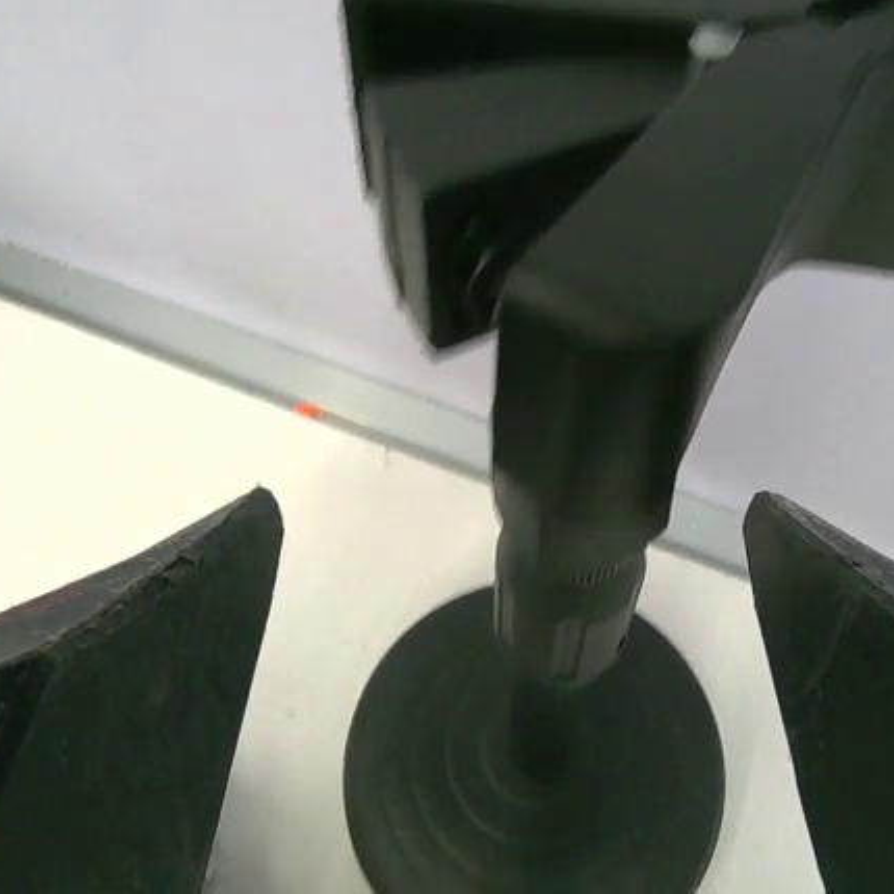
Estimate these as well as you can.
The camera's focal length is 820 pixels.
Distance of the short stand located at [487, 780] from the lens?

219 mm

